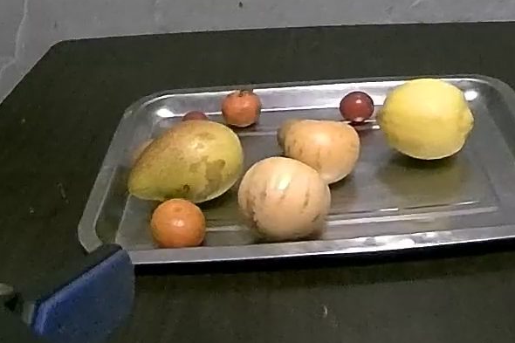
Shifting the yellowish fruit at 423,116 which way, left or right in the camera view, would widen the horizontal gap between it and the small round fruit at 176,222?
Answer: right
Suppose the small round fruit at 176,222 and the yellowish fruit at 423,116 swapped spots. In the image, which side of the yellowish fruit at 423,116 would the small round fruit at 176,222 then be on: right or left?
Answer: right
